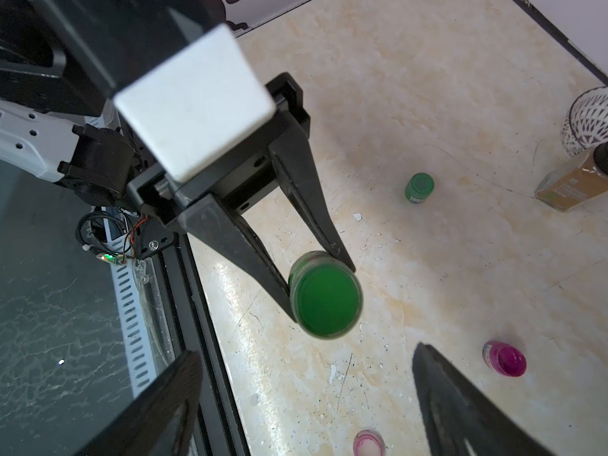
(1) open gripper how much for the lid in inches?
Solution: Approx. 1.3 inches
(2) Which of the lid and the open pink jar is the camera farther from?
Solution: The open pink jar
